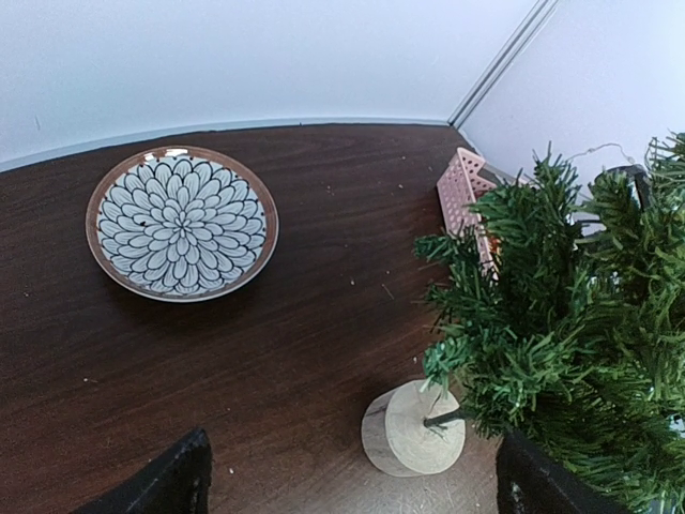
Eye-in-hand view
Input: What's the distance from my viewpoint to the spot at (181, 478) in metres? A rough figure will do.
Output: Approx. 0.07 m.
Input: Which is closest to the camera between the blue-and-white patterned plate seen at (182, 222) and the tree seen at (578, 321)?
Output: The tree.
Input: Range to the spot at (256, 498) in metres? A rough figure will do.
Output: Approx. 0.26 m.
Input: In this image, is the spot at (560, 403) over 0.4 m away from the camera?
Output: Nope.
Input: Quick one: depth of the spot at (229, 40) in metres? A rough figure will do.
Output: Approx. 0.40 m.
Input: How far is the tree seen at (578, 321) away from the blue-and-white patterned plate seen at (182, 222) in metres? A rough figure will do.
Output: Approx. 0.37 m.
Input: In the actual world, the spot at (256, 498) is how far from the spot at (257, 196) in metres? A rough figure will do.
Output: Approx. 0.32 m.
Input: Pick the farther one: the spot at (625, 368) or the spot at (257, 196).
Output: The spot at (257, 196).
